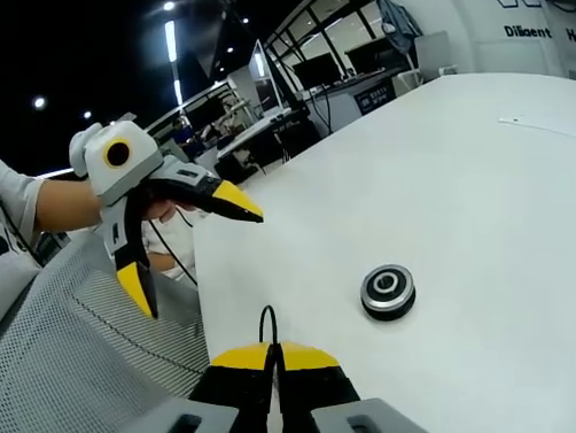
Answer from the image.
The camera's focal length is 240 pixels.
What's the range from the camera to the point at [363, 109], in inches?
Around 74.9 inches
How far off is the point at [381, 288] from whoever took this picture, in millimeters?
Around 166 millimeters
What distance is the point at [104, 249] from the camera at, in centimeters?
Around 25.3 centimeters
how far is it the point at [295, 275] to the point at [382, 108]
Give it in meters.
Around 0.659 meters
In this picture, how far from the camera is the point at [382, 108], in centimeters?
Around 68.1 centimeters
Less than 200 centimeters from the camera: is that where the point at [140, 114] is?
No
